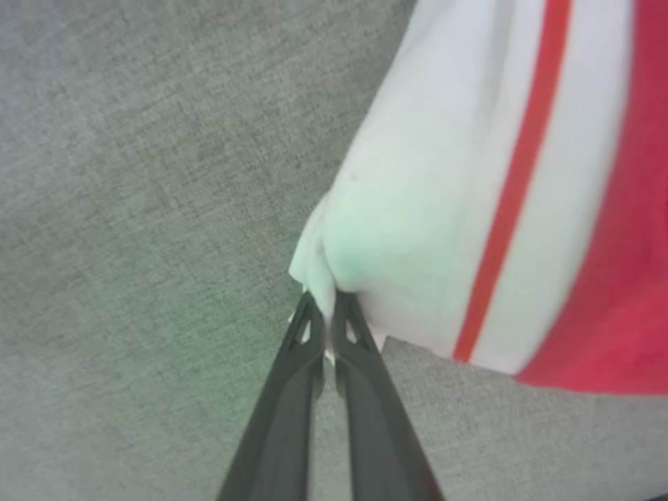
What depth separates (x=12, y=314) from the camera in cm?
12.2

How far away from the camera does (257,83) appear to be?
0.308 ft

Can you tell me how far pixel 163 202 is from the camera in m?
0.10

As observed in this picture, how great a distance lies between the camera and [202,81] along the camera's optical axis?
9.5cm

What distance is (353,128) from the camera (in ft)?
0.31

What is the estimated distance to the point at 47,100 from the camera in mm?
101

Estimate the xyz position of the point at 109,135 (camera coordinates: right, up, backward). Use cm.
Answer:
(-6.8, 3.5, -10.2)

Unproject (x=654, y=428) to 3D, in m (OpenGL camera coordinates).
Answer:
(0.118, -0.066, -0.121)

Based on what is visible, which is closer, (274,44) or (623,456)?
(274,44)

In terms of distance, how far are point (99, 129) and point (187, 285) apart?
0.180ft

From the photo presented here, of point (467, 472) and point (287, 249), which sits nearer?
point (287, 249)

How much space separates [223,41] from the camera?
0.09 metres

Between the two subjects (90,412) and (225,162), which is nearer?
(225,162)

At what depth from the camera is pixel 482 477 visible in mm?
133

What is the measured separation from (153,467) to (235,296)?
0.290ft

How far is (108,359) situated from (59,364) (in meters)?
0.02

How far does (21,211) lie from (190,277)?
63mm

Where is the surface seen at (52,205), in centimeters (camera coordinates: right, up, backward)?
(-9.3, 1.5, -10.9)

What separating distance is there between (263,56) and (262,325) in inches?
3.21

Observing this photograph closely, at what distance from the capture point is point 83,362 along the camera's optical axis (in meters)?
0.12

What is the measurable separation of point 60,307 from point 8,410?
0.06m
